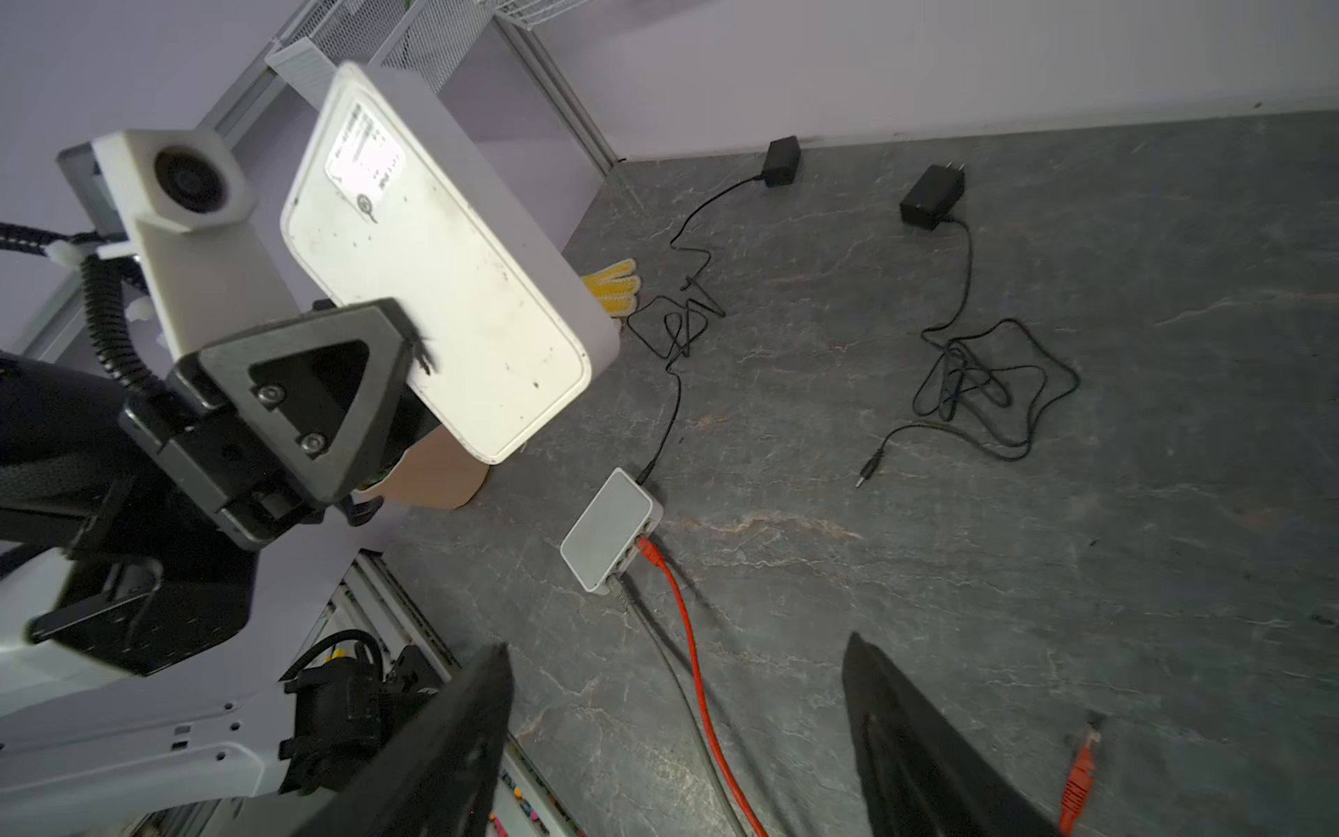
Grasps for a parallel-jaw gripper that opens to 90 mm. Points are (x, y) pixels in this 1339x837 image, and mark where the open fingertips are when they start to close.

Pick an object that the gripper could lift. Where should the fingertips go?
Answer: [[895, 232], [976, 179]]

